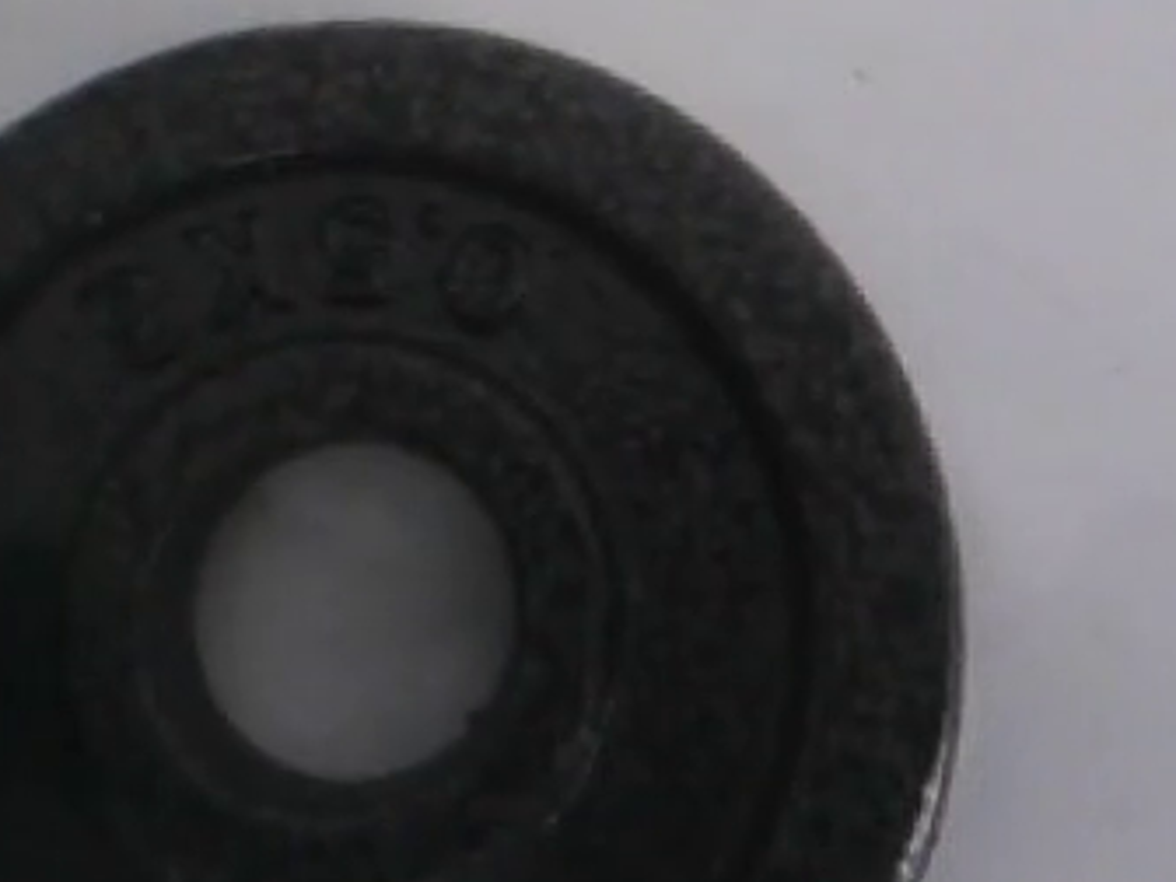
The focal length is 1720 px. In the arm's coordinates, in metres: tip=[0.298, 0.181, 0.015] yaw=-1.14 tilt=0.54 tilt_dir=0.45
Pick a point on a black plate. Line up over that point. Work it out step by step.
Black plate: pixel (656, 302)
Where the gripper would land: (635, 672)
Error right in the picture ≈ 0.001 m
Error up in the picture ≈ 0.025 m
Picture right, in the arm's axes = (cos(yaw), sin(yaw)) = (cos(-1.14), sin(-1.14)) = (0.418, -0.909)
Picture up, in the arm's axes = (-sin(yaw), cos(yaw)) = (0.909, 0.418)
Move = error right * picture right + error up * picture up = 0.001 * (0.418, -0.909) + 0.025 * (0.909, 0.418) = (0.023, 0.010) m
New position = tip + move = (0.298, 0.181) + (0.023, 0.010) = (0.321, 0.191) m
Length of the move = sqrt(0.023^2 + 0.010^2) = 0.025 m
Already lined up (within 0.02 m)? 0.025 >= 0.02, so no
